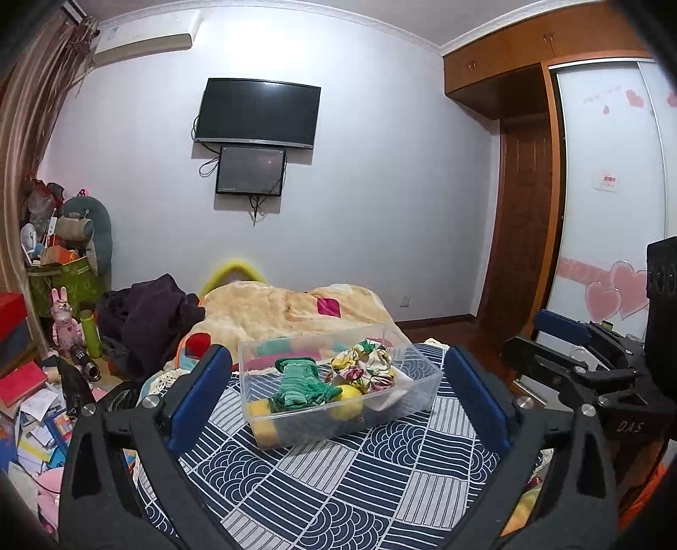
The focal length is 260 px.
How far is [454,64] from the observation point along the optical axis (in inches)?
59.27

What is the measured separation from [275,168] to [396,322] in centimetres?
149.0

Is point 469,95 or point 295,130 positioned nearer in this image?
point 295,130

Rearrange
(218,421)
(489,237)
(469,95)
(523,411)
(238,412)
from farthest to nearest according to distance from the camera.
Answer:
(489,237)
(469,95)
(238,412)
(218,421)
(523,411)

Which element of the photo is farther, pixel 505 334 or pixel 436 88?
pixel 505 334

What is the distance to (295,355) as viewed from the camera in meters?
0.410

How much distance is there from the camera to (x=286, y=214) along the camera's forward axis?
5.190ft

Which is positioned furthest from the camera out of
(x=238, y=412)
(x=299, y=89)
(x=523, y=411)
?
(x=299, y=89)

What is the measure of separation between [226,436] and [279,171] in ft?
4.685

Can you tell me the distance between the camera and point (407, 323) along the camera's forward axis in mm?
2123

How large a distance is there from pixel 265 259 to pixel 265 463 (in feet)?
4.786

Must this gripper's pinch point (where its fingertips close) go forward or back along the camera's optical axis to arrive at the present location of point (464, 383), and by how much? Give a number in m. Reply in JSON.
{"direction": "back", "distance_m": 0.039}

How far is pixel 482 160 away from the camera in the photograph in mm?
1997

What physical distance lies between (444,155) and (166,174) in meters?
2.032

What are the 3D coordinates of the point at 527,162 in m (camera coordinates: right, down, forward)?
(1.647, -0.972, 1.681)

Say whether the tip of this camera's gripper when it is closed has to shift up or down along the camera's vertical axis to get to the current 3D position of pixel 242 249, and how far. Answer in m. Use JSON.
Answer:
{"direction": "up", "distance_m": 0.186}

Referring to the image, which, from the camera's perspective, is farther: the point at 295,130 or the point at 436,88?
the point at 436,88

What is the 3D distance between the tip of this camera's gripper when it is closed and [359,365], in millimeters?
214

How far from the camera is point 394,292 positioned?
6.579 ft

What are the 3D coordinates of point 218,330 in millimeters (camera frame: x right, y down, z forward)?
(-352, 165, 690)

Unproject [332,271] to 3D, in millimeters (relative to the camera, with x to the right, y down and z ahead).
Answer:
(-42, -15, 1788)

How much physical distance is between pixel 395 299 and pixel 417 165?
3.494 feet

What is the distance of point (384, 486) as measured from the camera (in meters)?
0.217

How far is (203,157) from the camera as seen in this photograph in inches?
51.54

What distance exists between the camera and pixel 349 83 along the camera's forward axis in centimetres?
145.6

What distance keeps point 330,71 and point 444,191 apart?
128.8cm

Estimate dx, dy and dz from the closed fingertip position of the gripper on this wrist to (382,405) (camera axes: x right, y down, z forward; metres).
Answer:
(0.056, 0.131, 0.165)
